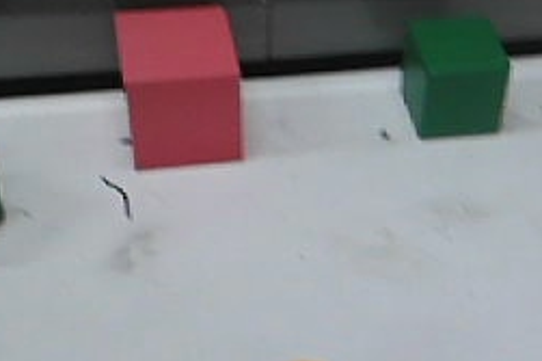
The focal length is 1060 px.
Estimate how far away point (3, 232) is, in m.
0.54
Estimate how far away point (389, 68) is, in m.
0.65
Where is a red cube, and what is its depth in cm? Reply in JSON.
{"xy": [182, 76], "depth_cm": 53.5}
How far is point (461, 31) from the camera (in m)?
0.60
